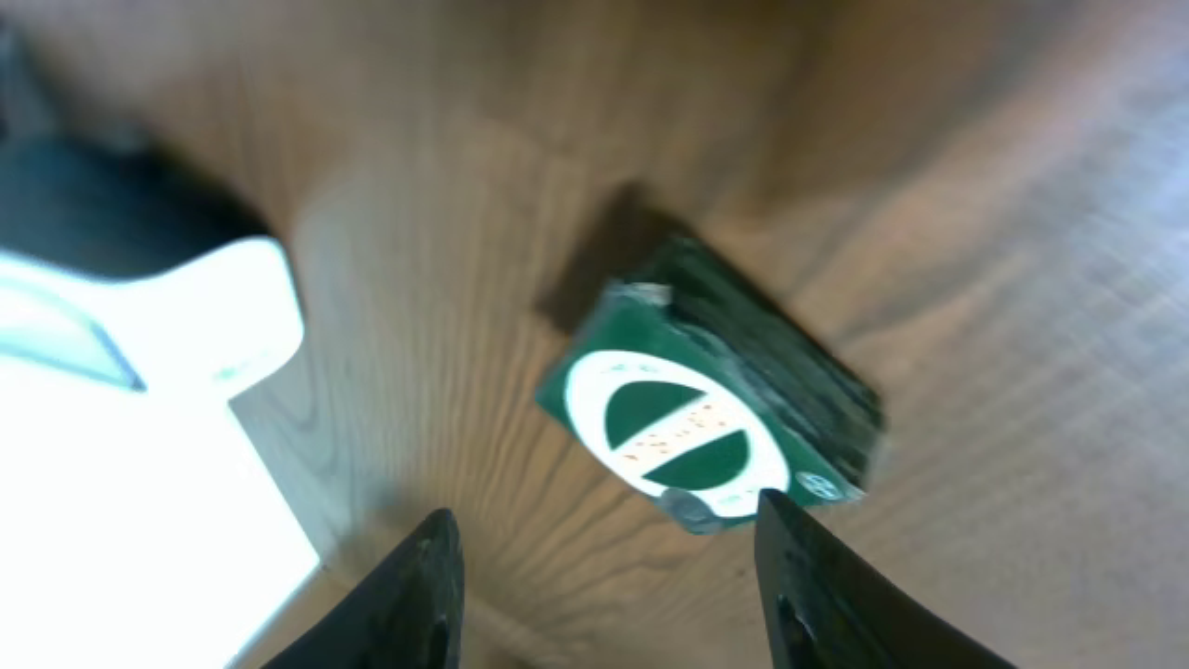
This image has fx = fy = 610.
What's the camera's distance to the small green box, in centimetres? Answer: 12.6 centimetres
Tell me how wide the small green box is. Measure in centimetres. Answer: 6.4 centimetres
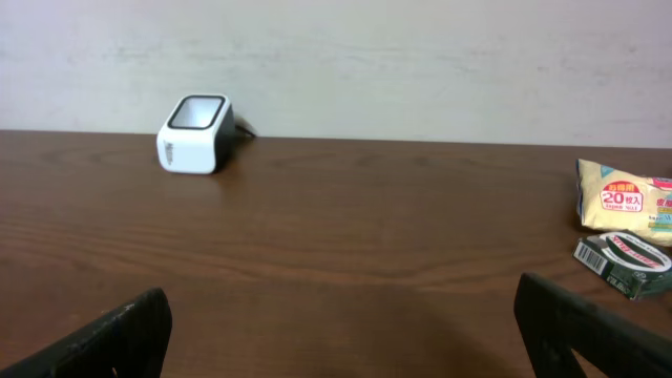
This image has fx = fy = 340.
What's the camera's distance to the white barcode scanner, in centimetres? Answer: 48.4 centimetres
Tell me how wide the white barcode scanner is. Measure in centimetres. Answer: 11.6 centimetres
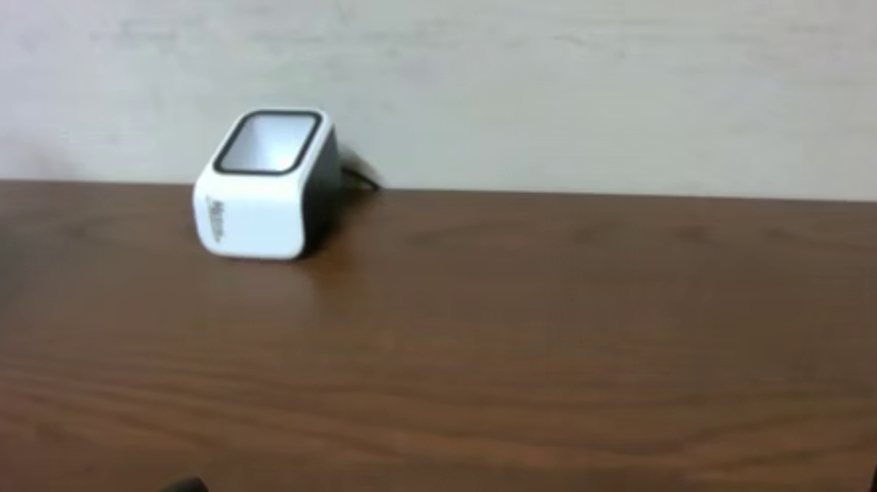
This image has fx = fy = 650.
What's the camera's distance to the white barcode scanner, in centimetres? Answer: 48.3 centimetres
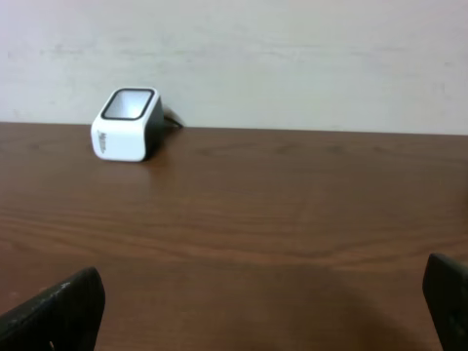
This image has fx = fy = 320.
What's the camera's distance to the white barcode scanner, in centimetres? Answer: 48.4 centimetres
